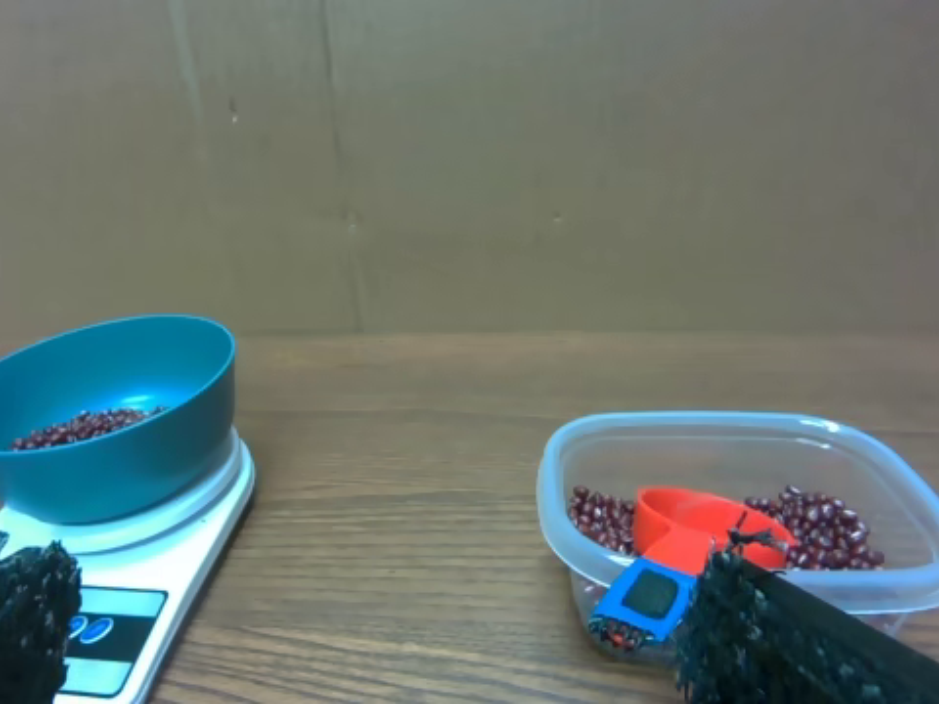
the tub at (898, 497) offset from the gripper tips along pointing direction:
15.1 cm
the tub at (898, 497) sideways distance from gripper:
right 21.9 cm
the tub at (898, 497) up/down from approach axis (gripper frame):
down 10.0 cm
